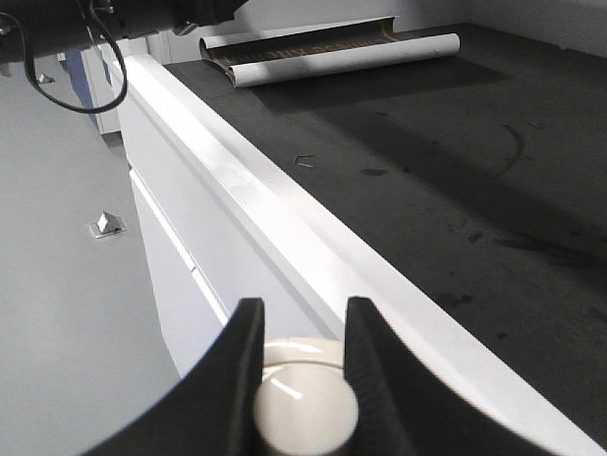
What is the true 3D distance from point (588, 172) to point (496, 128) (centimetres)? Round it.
13
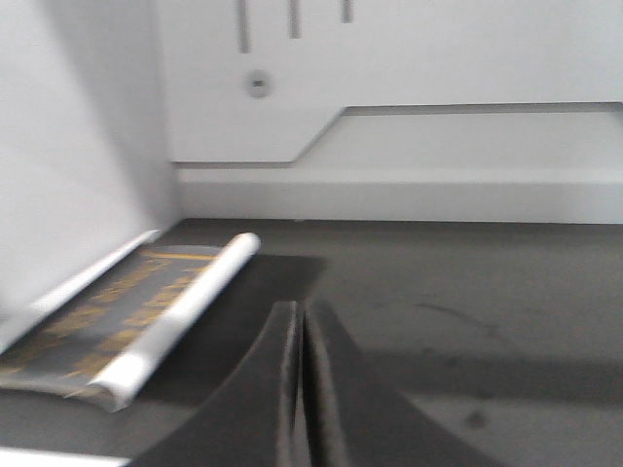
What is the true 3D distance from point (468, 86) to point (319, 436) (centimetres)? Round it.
91
